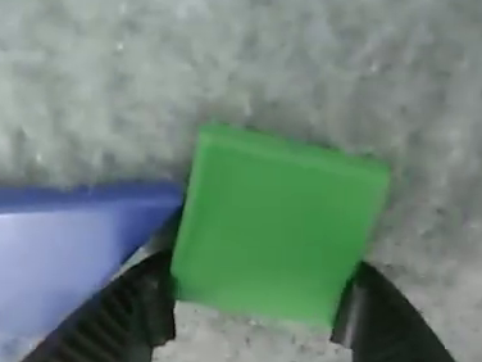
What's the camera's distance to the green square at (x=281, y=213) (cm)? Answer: 10.3 cm, roughly.
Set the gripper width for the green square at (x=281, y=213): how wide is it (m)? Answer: My estimate is 0.034 m.
